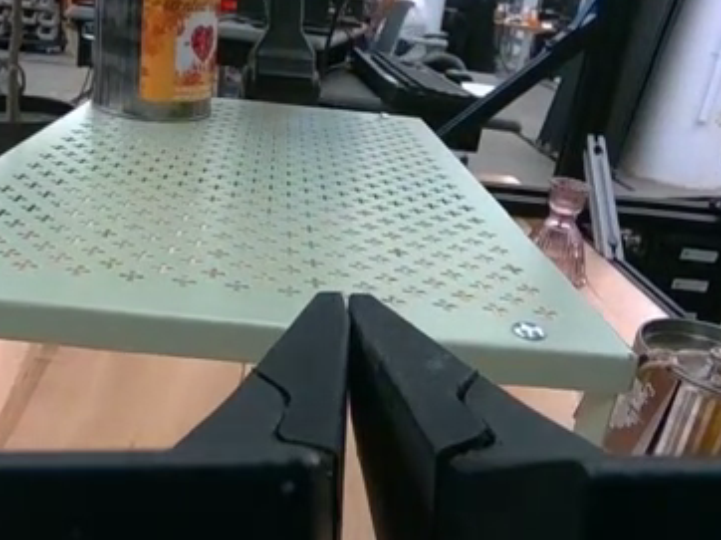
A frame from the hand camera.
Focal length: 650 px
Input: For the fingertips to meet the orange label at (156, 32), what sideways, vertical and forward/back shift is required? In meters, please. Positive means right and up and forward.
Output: -0.090, 0.022, 0.293
